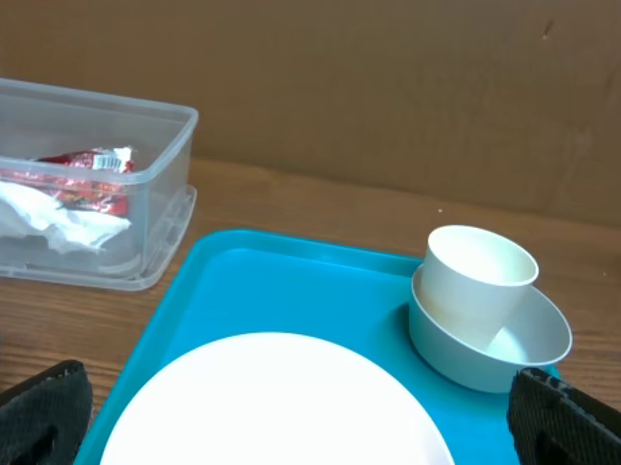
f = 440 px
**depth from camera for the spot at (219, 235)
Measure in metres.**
The spot at (219, 235) sits about 0.415m away.

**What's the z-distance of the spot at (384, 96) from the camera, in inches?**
Close to 22.0in.

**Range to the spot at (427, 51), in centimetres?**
Its depth is about 52.8cm.

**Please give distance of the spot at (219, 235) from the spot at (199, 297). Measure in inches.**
That's roughly 3.0in.

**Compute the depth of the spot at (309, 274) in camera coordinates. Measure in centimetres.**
Approximately 41.0cm.

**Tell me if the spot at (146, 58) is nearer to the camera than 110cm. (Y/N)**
Y

